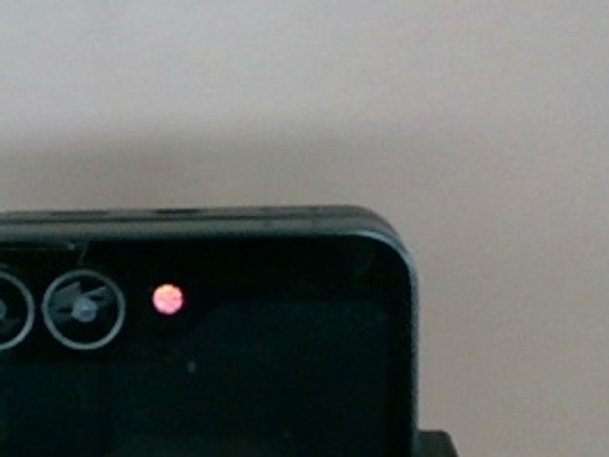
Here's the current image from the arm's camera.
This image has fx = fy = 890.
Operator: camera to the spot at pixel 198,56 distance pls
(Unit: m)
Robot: Close to 0.368 meters.
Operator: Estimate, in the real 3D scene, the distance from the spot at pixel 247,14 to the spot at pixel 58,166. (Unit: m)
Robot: Somewhere around 0.102 meters.
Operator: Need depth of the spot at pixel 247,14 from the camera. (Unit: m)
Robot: Approximately 0.369 meters.
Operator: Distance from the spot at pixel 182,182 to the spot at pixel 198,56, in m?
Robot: Around 0.054 meters.
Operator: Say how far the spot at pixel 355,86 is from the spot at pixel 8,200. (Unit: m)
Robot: Best guess: 0.155 meters.
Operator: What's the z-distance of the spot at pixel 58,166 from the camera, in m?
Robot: The depth is 0.367 meters.
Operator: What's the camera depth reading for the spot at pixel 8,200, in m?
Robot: It's about 0.366 meters away.
